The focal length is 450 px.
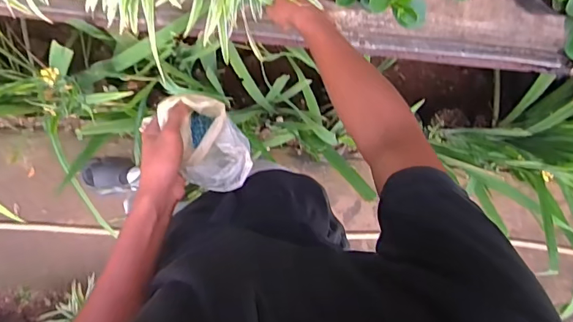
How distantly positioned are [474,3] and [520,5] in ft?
0.294

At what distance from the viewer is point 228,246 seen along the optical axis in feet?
1.527

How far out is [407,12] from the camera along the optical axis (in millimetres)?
703

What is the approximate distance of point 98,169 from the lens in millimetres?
1468

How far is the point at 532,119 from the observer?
123.9cm

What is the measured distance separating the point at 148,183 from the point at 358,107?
0.262 meters

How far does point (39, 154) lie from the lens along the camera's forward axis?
149.8 cm

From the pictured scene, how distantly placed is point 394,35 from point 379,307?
709 millimetres

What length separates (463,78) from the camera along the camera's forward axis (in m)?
1.490

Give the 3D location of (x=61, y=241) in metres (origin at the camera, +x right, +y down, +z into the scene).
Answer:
(-0.788, 0.282, 1.584)

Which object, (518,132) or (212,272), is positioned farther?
(518,132)

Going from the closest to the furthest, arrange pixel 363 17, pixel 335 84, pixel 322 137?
pixel 335 84 < pixel 363 17 < pixel 322 137

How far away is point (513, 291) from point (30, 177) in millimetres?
1556

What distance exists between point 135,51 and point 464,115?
1005 mm

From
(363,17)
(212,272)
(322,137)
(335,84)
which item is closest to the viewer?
(212,272)

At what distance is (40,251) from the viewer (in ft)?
5.124

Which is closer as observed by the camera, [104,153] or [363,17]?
[363,17]

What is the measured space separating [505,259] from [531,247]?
56.35 inches

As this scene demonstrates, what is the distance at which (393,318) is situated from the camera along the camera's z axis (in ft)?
0.961

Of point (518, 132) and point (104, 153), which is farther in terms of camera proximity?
point (104, 153)

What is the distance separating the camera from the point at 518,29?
91.6cm

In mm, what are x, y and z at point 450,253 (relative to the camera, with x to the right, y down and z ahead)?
(122, 69, 337)

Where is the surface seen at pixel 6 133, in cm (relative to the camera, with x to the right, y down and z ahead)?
(-90.7, -8.8, 146.5)
